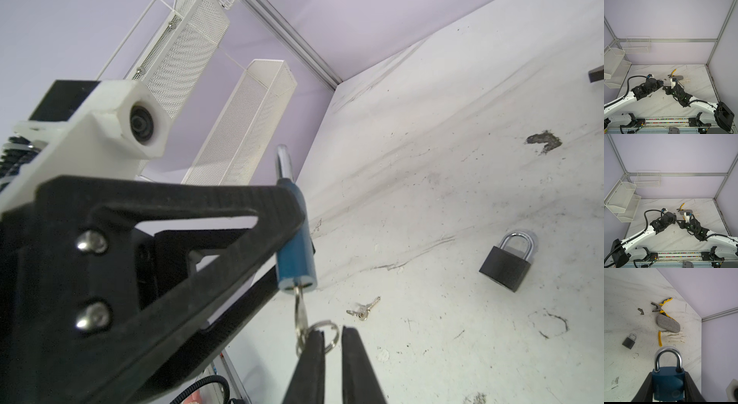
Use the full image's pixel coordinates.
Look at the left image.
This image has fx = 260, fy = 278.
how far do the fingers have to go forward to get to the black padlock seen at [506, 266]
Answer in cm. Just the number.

12.0

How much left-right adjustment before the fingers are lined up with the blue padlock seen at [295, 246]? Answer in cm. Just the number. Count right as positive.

-1.1

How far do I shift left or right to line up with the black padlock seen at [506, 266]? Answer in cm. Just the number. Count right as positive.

16.4

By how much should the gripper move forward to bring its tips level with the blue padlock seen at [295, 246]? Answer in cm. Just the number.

1.4

